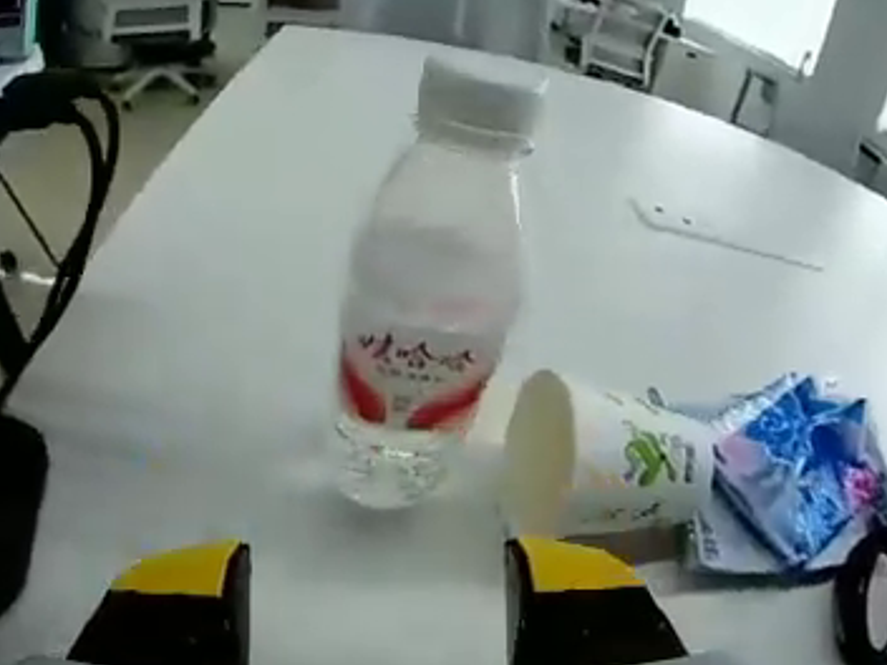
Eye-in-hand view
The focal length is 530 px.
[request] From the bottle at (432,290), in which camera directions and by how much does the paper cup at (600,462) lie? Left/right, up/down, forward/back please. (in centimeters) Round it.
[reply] 7 right / 6 down / 4 forward
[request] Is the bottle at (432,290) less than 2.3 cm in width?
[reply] no
